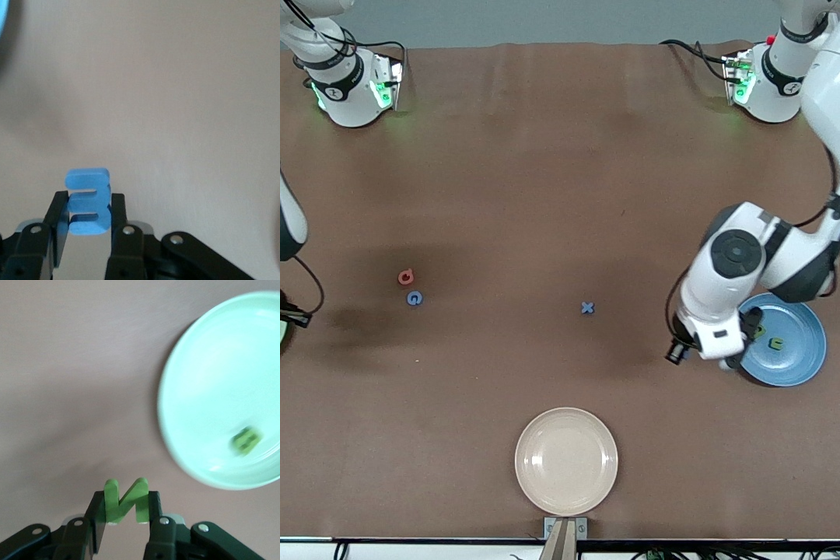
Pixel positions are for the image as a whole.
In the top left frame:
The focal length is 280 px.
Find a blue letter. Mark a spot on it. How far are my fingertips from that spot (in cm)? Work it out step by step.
Where the fingertips would meet: pixel (88, 219), depth ≈ 16.4 cm
Blue letter: pixel (87, 200), depth ≈ 14.9 cm
Forward = object depth - fingertip depth = 14.9 - 16.4 = -1.5 cm
Right of the fingertips ≈ 0.0 cm
Down from the fingertips ≈ -1.6 cm
Distance = √(forward² + right² + down²) = √((-1.5)² + 0.0² + (-1.6)²) = 2.2 cm
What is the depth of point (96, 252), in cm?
24.8
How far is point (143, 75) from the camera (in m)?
0.239
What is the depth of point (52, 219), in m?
0.130
